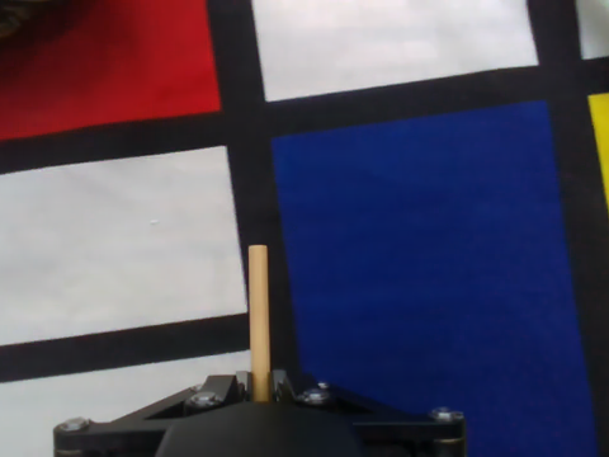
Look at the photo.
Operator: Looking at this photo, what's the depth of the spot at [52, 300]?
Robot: 32.1cm
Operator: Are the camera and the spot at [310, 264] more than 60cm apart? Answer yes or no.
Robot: no
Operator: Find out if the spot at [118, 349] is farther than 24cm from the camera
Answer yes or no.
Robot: yes
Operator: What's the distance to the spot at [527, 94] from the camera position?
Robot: 34.0cm
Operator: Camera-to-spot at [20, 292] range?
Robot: 32.0cm
